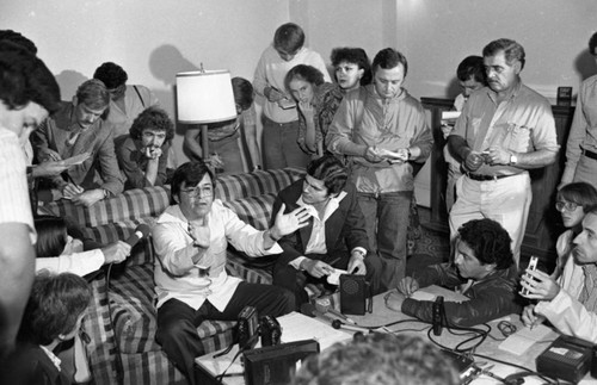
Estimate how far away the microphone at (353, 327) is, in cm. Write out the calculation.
Opposite edges: (331, 323), (371, 330)
Physical size across the view ~ 15.5 cm
Size in pixels = sqrt((371 - 331)**2 + (330 - 323)**2) = 41 px
Focal length ~ 660 px
Distance = focal length * physical size / size in pixels = 660 * 15.5 / 41 = 249.5 cm
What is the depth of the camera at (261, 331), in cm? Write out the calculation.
Opposite edges: (236, 328), (281, 328)
Physical size across the view ~ 16.3 cm
Size in pixels = 281 - 236 = 45 px
Distance = focal length * physical size / size in pixels = 660 * 16.3 / 45 = 239.1 cm
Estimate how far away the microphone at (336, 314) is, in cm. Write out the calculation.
Opposite edges: (314, 300), (357, 324)
Physical size across the view ~ 19.7 cm
Size in pixels = sqrt((357 - 314)**2 + (324 - 300)**2) = 49 px
Distance = focal length * physical size / size in pixels = 660 * 19.7 / 49 = 265.3 cm
